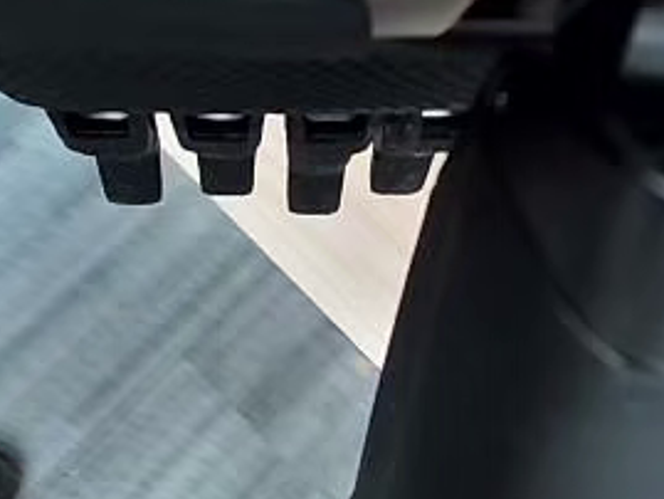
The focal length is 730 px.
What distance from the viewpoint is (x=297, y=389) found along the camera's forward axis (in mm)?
631

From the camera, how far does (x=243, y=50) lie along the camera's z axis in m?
0.06

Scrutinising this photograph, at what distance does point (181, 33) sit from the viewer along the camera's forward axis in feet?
0.20

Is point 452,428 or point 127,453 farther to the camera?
point 127,453

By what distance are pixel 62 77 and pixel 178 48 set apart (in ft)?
0.06

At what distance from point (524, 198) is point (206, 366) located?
0.58 meters

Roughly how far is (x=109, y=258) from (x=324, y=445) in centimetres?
24.4

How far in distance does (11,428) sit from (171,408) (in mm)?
126

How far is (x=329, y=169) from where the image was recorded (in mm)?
144

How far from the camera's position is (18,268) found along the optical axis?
580 mm

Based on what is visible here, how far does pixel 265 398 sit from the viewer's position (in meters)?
0.62

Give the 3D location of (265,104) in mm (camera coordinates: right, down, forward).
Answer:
(-8, -16, 84)

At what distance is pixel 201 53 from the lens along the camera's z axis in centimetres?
6.6

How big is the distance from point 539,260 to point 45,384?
57.9cm

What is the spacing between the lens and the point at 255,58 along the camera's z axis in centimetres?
6.4

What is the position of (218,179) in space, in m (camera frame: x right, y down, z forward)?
(-0.025, -0.016, 0.165)

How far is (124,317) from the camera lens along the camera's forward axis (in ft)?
1.96

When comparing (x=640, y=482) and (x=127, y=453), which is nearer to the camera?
(x=640, y=482)

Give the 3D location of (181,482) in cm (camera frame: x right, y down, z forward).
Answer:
(-12.3, 19.1, 58.1)

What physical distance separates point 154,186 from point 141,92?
7.6cm

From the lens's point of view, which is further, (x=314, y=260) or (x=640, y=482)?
(x=314, y=260)
